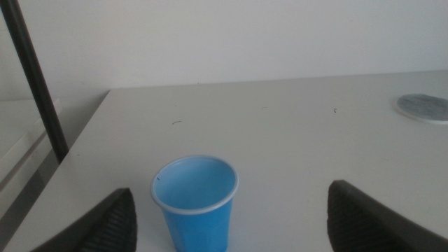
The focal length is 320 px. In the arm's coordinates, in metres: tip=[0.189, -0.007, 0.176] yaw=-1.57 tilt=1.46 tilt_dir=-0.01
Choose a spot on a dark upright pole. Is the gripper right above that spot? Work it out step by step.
Dark upright pole: pixel (35, 84)
Going straight down, the gripper lands: below the picture
Gap right in the picture ≈ -0.239 m
Gap up in the picture ≈ 0.291 m
Picture right, in the arm's axes = (cos(yaw), sin(yaw)) = (cos(-1.57), sin(-1.57)) = (0.001, -1.000)
Picture up, in the arm's axes = (-sin(yaw), cos(yaw)) = (1.000, 0.001)
Move = gap right × picture right + gap up × picture up = -0.239 × (0.001, -1.000) + 0.291 × (1.000, 0.001) = (0.291, 0.239) m
New position = tip + move = (0.189, -0.007) + (0.291, 0.239) = (0.480, 0.232) m
Length of the move = √(0.291² + 0.239²) = 0.377 m
Lined up (within 0.02 m)? 0.377 ≥ 0.02, so no
